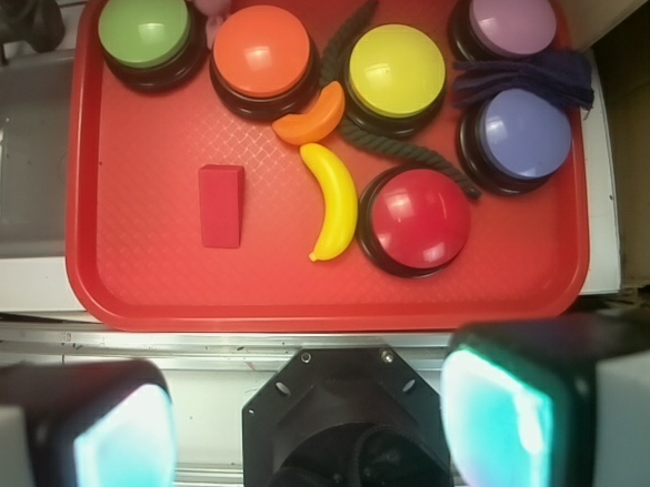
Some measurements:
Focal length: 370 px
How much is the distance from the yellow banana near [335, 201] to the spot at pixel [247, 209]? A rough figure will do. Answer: approx. 7 cm
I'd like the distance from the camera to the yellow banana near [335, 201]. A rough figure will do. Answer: approx. 27 cm
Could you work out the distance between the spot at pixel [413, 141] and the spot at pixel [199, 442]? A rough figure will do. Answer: approx. 29 cm
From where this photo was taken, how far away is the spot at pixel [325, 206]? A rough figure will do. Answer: approx. 28 cm
